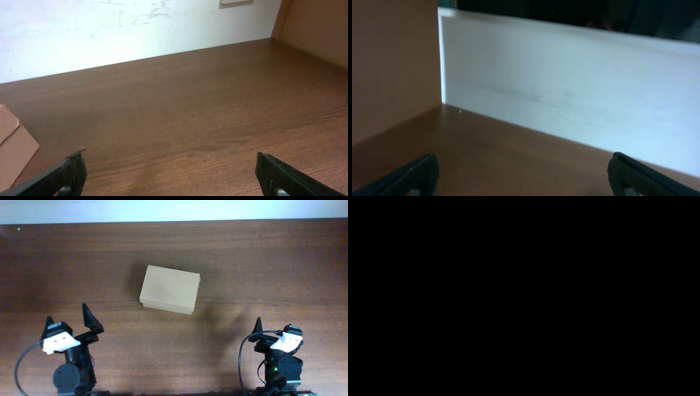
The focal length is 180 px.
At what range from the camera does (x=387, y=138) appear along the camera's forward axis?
1.684 feet

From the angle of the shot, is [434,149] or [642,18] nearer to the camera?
[434,149]

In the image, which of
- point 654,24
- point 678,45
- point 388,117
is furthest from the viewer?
point 654,24

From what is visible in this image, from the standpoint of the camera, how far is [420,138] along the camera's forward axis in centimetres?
54.0

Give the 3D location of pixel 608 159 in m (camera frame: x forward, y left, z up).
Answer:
(0.581, -0.272, -0.199)

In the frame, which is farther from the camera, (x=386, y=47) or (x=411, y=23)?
(x=411, y=23)

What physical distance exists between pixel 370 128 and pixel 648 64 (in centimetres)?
83.0

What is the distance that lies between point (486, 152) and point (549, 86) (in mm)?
302

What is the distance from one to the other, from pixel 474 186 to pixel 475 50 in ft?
1.545

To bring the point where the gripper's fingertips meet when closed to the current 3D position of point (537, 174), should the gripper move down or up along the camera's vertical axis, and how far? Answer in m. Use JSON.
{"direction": "down", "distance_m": 0.168}

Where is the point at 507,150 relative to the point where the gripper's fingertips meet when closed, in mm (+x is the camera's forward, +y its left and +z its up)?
(452, 60, -125)

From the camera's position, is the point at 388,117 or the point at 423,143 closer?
the point at 423,143

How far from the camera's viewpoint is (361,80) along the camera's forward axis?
0.462 metres

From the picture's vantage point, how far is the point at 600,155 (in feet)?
1.937

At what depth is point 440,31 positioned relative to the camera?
686mm

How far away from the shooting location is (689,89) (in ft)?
1.641

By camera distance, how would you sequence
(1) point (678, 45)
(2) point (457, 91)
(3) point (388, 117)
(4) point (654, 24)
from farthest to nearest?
(2) point (457, 91) > (4) point (654, 24) > (3) point (388, 117) > (1) point (678, 45)

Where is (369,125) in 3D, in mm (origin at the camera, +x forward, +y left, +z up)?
(502, 452, -77)

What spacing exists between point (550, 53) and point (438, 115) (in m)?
0.480

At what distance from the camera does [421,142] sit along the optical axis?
523mm

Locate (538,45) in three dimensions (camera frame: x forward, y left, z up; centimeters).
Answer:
(58.9, -3.8, 17.9)

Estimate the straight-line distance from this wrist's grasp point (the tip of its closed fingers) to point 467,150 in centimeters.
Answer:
47.1

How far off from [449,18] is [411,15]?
0.132m

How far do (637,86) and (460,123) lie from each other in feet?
1.995

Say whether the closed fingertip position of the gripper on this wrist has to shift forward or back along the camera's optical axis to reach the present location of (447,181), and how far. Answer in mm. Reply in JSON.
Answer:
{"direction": "forward", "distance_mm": 314}

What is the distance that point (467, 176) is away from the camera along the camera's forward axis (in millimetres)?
430

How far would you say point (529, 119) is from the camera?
68.8 cm
